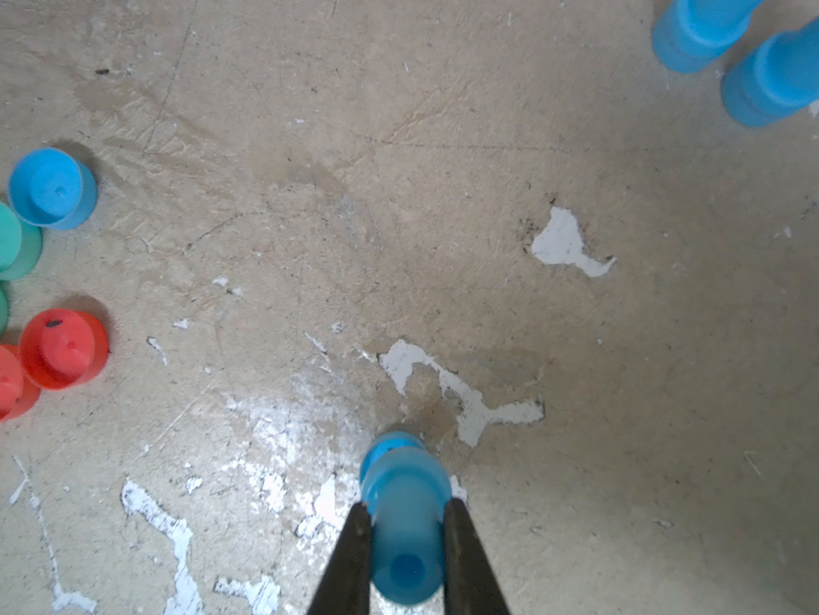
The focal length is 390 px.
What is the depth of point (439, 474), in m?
0.108
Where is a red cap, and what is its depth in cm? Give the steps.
Pixel: (64, 340)
Opposite edges: (19, 349), (108, 349)
Apparent span = 108 - 19 = 89 px
Actual span ≈ 3.0 cm
Depth = focal length * actual span / apparent span = 390 * 3.0 / 89 = 13.1 cm
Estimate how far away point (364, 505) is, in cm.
9.4
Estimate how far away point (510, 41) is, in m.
0.150
